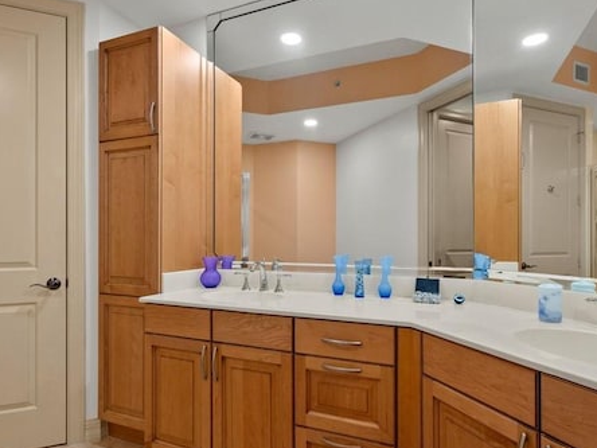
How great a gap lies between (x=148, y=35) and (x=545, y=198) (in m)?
2.06

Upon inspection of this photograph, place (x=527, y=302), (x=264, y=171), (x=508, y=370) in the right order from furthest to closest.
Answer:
(x=264, y=171) > (x=527, y=302) > (x=508, y=370)

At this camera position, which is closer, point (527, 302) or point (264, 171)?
point (527, 302)

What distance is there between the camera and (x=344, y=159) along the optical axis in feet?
6.80

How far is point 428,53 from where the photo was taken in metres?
1.92

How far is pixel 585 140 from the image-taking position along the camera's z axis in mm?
1349

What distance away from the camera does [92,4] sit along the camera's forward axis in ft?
7.46

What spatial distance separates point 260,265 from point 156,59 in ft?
4.06

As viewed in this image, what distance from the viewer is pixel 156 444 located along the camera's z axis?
1.76 m

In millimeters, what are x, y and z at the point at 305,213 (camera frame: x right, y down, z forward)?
(40, -58, 2177)

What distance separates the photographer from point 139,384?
2057mm

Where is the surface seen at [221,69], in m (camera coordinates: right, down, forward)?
(-0.49, -0.96, 2.43)

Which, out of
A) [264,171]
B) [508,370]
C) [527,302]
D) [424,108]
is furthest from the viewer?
[264,171]

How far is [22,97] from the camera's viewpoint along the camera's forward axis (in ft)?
6.91

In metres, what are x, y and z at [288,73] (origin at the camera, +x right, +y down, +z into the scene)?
(-0.06, -0.86, 2.23)

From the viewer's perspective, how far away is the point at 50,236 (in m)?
2.12

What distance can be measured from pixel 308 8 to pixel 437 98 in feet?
2.95

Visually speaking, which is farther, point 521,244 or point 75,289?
point 75,289

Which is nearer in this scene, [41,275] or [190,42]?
[41,275]

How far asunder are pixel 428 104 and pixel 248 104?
1033mm

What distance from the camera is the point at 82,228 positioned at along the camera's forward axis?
2176mm

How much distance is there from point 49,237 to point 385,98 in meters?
1.97

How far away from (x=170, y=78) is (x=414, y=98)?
1313 mm
